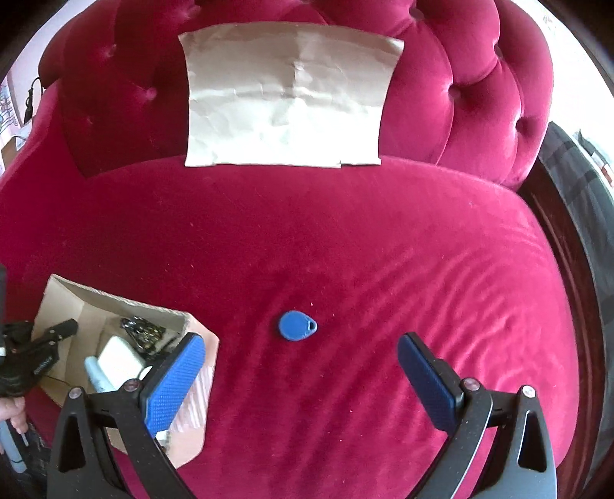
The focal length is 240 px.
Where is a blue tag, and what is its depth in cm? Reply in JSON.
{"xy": [297, 326], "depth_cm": 20.6}
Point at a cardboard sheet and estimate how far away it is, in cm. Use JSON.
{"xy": [278, 92], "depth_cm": 28.3}
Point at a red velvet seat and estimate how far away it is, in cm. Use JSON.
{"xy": [393, 248], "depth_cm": 25.2}
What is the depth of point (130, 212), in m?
0.279
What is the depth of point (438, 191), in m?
0.307
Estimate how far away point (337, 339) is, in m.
0.205
